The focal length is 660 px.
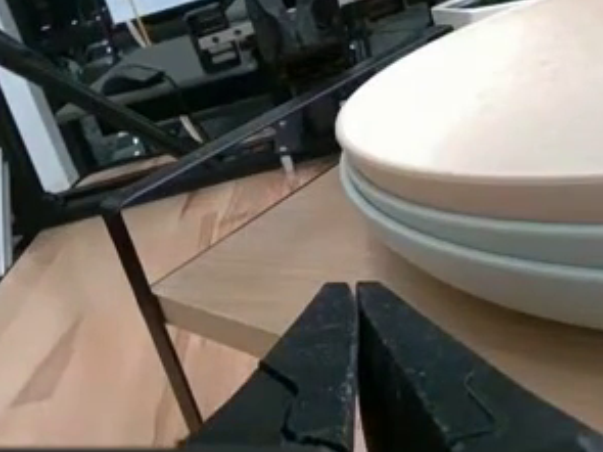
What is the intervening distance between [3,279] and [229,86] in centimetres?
56.2

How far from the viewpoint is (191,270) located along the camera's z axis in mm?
237

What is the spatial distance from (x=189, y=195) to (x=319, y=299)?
0.696m

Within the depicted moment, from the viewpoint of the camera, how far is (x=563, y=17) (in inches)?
10.32

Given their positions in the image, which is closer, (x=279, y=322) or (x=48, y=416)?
(x=279, y=322)

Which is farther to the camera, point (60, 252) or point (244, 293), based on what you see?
point (60, 252)

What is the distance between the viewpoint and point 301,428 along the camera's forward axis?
2.45 inches

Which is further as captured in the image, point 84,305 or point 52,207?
point 52,207

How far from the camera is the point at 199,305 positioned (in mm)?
216

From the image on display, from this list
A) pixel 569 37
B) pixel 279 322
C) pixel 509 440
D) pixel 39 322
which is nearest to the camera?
pixel 509 440

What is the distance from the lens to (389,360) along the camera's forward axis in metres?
0.080

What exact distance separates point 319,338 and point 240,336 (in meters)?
0.125

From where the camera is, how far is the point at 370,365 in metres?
0.088

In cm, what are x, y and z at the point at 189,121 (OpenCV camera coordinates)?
(-19.9, -18.5, 116.7)

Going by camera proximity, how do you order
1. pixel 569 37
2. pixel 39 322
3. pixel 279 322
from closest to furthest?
pixel 279 322, pixel 569 37, pixel 39 322

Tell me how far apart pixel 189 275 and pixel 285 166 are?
1.789ft

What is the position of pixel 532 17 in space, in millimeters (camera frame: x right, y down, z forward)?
(93, -84, 264)

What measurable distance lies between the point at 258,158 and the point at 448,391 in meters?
0.729

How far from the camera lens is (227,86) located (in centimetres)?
113.7

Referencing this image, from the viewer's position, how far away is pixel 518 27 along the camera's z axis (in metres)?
0.264

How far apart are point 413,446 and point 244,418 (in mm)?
20

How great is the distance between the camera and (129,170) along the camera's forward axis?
2.925 feet

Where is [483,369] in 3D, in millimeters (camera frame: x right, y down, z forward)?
(20, 16, 75)
